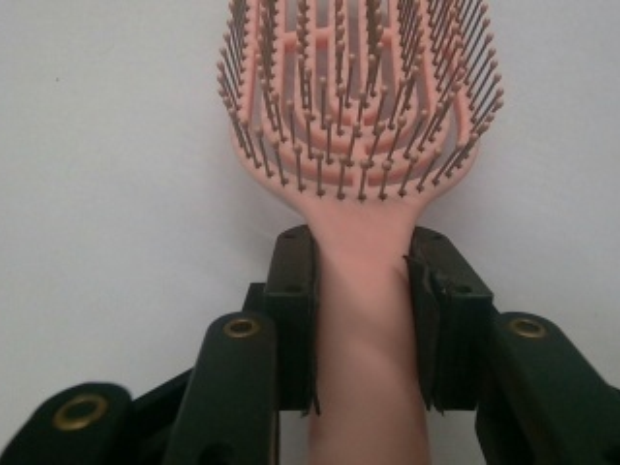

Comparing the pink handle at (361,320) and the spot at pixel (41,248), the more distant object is the spot at pixel (41,248).
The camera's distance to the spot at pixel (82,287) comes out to 128 mm.
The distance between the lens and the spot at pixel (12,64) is 153 mm.
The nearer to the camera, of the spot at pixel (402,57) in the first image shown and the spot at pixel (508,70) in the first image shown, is the spot at pixel (402,57) in the first image shown.
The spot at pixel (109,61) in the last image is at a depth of 154 mm.
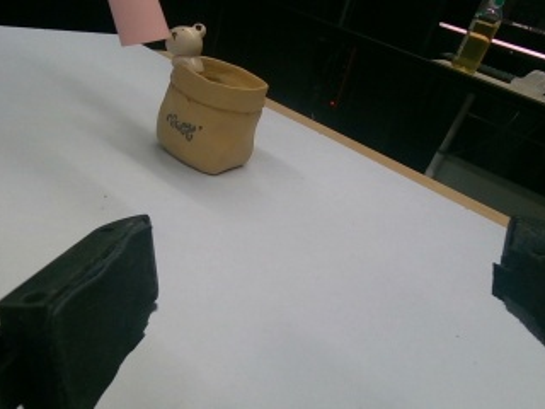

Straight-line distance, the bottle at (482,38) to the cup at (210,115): 1135 mm.
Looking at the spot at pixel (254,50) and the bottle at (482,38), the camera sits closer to the bottle at (482,38).
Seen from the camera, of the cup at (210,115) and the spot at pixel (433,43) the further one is the spot at pixel (433,43).
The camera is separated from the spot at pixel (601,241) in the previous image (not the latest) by 136 mm.
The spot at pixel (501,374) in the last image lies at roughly 203 mm from the camera.
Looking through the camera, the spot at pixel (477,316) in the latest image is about 242 mm away.
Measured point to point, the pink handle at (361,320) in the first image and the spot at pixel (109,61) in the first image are 135 mm apart.
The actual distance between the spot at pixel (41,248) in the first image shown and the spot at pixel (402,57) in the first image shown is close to 118 mm.
